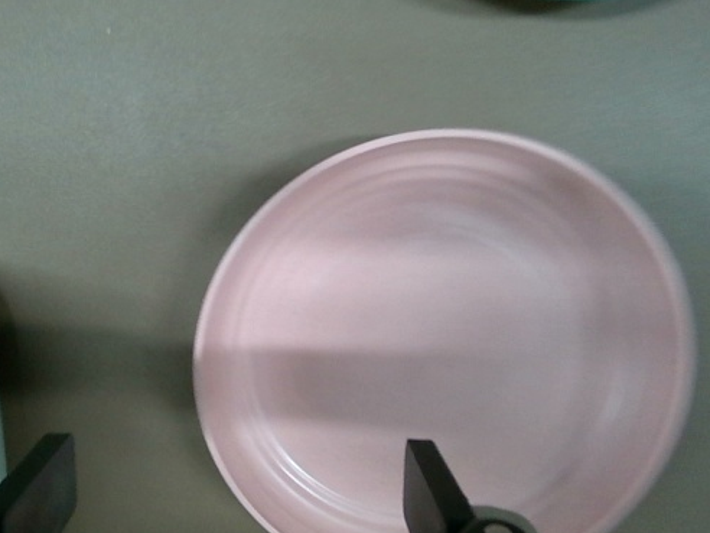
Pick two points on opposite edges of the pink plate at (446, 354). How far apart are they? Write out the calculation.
Actual size ≈ 21.2 cm
Edge pixels: (195, 394), (691, 310)
Size in the image = √((691 - 195)² + (394 - 310)²) = 503 px
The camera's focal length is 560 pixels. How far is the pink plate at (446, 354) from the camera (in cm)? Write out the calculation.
Depth = focal length × actual size / size in the image = 560 × 21.2 / 503 = 23.6 cm
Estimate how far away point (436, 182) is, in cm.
22.9
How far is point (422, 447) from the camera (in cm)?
14.2
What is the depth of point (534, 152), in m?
0.218
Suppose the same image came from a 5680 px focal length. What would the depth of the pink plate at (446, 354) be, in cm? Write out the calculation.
Depth = focal length × actual size / size in the image = 5680 × 21.2 / 503 = 239.4 cm
